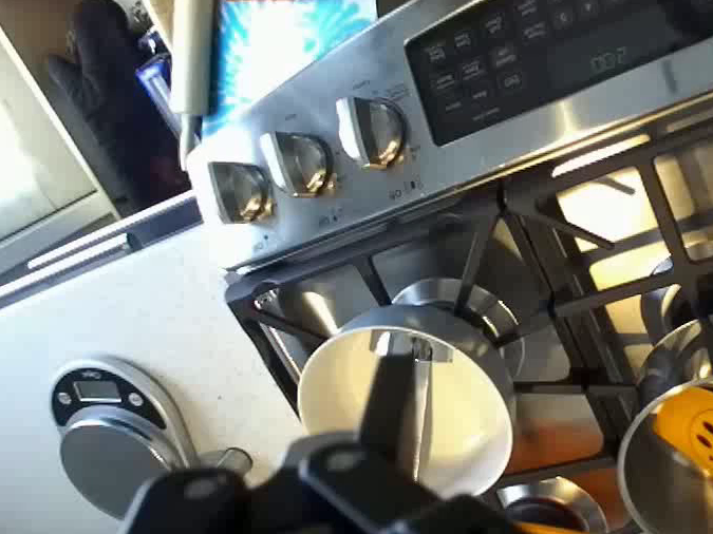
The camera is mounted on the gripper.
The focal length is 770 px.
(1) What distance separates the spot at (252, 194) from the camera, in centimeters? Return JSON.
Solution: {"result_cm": 68.2}
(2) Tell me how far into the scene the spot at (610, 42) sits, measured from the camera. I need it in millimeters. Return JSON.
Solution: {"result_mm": 527}
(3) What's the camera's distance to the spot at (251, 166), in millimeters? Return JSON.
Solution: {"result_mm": 677}
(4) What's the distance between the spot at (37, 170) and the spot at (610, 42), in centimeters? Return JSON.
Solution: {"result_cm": 140.2}
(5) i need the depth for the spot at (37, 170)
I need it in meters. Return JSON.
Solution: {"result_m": 1.677}
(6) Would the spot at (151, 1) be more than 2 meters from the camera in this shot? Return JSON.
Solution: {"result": false}
